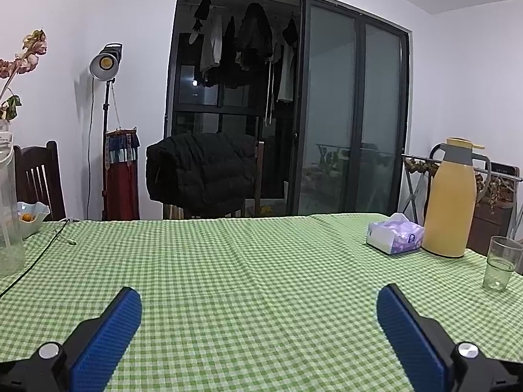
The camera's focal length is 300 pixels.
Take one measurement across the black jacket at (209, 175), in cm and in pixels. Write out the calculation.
Actual size ≈ 51.1 cm
Opposite edges: (146, 175), (255, 175)
Size in the image = 255 - 146 = 109 px
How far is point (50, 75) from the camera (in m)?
1.361
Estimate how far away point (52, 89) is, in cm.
137.2
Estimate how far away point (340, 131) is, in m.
2.509
